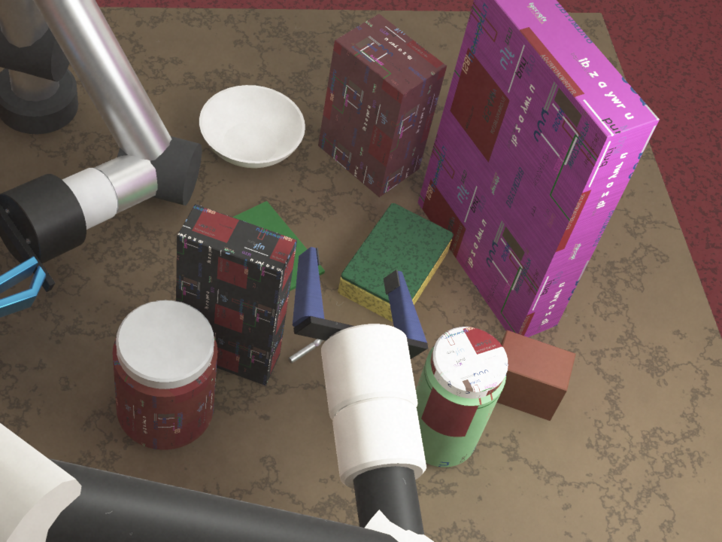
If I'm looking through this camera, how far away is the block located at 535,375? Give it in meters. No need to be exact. The block located at 535,375 sits about 1.06 meters away.
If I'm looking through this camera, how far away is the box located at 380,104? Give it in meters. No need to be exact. The box located at 380,104 sits about 1.15 meters away.
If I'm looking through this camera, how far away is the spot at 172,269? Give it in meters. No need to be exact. The spot at 172,269 sits about 1.15 meters away.
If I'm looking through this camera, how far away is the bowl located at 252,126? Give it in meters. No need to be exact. The bowl located at 252,126 sits about 1.27 meters away.
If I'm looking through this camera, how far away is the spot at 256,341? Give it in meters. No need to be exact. The spot at 256,341 sits about 1.03 meters away.
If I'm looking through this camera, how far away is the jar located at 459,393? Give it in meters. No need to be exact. The jar located at 459,393 sits about 0.95 meters away.
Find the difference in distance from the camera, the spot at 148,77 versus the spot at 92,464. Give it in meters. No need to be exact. About 0.28 meters.
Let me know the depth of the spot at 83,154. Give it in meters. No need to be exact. Looks like 1.22 meters.
